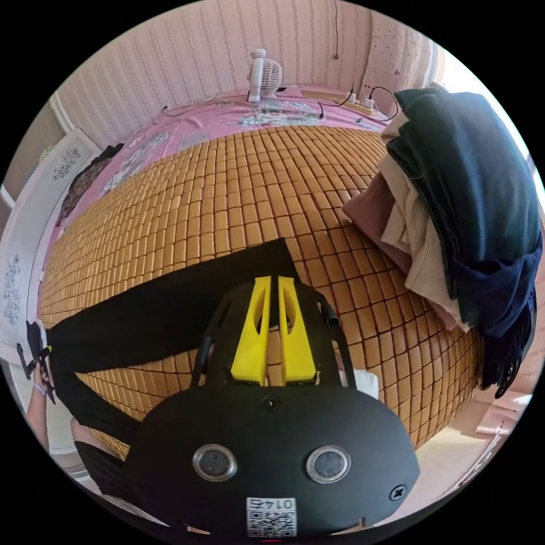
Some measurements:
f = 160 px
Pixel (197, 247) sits 19 centimeters from the camera.
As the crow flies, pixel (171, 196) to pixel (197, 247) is 14 centimeters.
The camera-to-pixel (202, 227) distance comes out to 20 centimeters.
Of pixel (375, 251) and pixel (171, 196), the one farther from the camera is pixel (171, 196).
